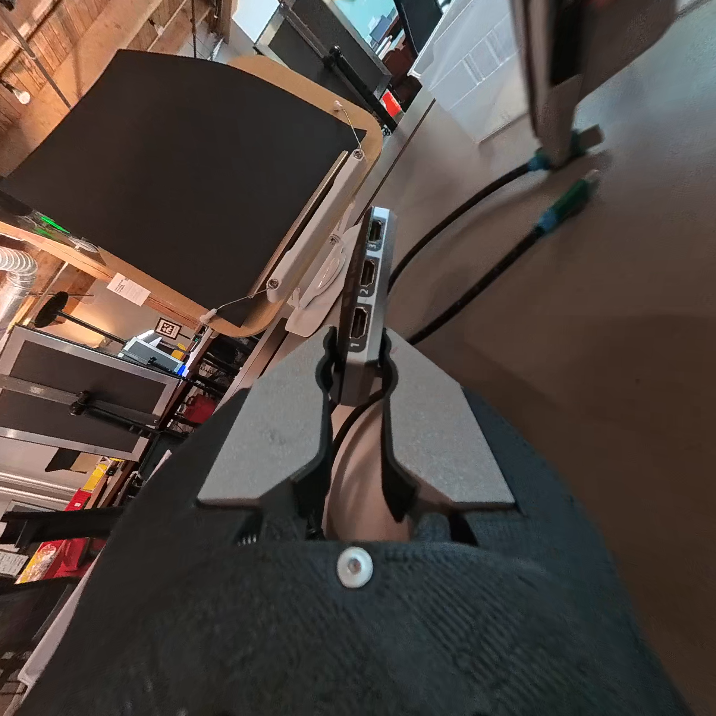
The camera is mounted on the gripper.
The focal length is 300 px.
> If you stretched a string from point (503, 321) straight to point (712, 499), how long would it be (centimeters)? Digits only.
11.7
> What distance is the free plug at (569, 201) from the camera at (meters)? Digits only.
0.182
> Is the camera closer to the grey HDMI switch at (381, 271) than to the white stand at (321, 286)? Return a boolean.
true
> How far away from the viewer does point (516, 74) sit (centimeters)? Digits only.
26.7
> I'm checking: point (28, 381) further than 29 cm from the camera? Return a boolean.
true
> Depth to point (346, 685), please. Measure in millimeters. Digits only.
39
